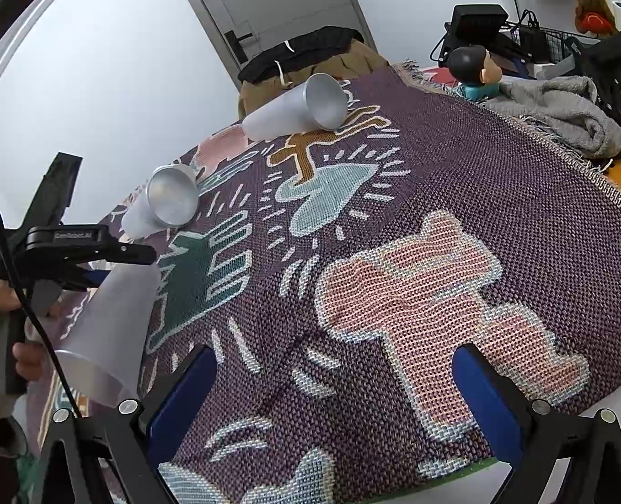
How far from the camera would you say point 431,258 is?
0.532ft

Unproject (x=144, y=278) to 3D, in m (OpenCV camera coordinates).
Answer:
(-0.177, 0.026, 0.262)

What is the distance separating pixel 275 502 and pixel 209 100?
6.156ft

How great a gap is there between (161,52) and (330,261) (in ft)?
6.103

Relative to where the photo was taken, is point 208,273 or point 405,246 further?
point 208,273

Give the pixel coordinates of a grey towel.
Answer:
(562, 111)

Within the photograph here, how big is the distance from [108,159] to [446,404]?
87.51 inches

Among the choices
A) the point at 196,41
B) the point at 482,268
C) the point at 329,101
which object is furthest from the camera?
the point at 196,41

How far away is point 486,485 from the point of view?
0.232ft

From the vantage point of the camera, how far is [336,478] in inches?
3.98

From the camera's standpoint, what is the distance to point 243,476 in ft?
0.389

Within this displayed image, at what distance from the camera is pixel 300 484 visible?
0.105 metres

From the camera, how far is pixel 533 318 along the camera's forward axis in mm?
111

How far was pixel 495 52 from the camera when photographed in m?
0.317

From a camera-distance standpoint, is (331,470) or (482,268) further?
(482,268)

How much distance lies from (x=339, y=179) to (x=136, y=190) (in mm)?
535

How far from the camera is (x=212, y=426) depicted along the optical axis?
14.9 cm

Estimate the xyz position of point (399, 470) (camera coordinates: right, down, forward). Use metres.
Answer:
(0.038, 0.097, 0.093)
